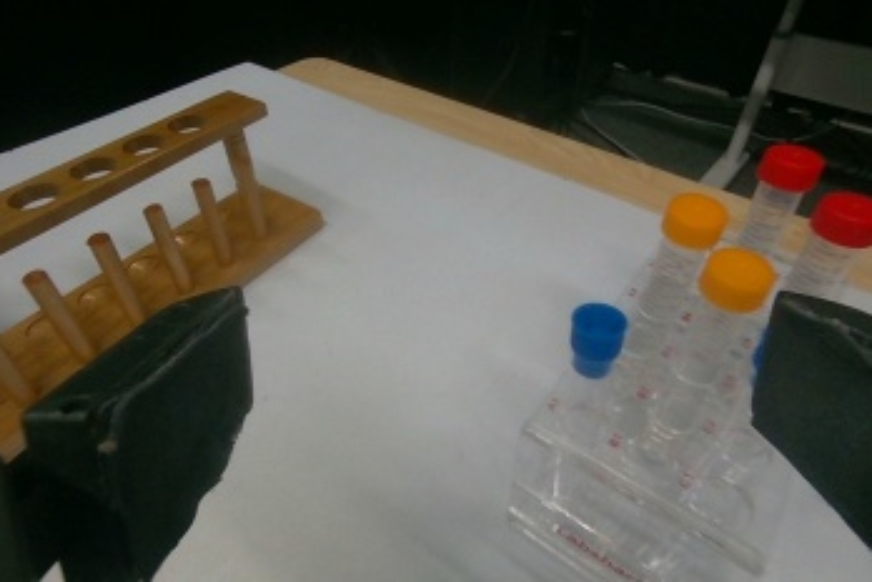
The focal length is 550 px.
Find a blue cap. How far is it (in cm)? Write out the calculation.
Location: (600, 319)
Opposite edges: (598, 304), (598, 377)
Apparent size = 377 − 304 = 73 px
True size ≈ 2.2 cm
Distance = focal length × true size ÷ apparent size = 550 × 2.2 ÷ 73 = 16.6 cm
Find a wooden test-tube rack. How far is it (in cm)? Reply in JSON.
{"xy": [209, 254], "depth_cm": 34.0}
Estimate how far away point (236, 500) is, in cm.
23.9
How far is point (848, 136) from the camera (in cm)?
175.4
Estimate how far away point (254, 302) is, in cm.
33.1
